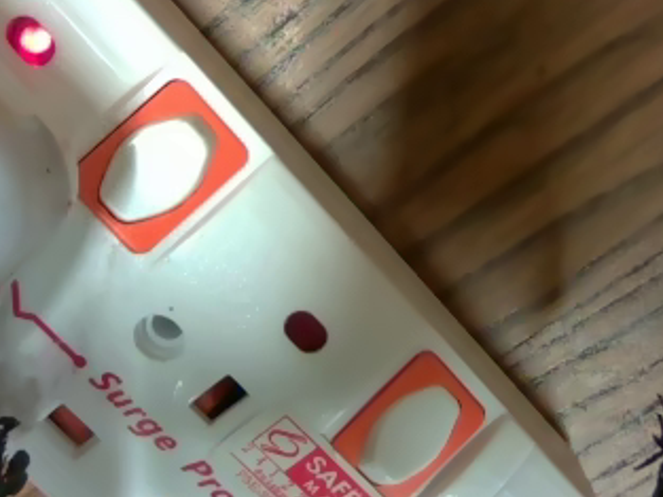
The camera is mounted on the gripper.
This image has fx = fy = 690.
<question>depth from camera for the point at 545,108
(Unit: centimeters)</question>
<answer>11.1 centimeters or so.</answer>
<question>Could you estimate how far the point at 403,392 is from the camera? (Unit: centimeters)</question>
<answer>About 10.5 centimeters.</answer>
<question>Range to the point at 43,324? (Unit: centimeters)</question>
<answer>It's 10.2 centimeters away.</answer>
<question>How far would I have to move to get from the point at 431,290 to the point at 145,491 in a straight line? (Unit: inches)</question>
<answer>Looks like 2.3 inches.</answer>
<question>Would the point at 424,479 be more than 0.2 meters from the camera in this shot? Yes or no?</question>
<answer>no</answer>
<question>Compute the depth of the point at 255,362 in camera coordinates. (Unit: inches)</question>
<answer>Depth: 4.0 inches.</answer>
